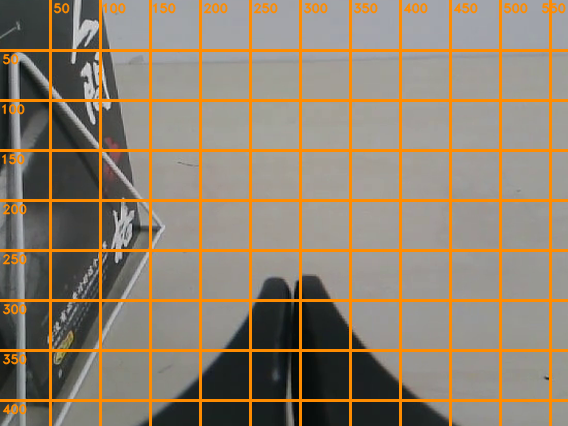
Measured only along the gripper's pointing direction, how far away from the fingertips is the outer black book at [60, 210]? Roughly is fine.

15 centimeters

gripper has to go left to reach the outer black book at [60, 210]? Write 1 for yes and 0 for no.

1

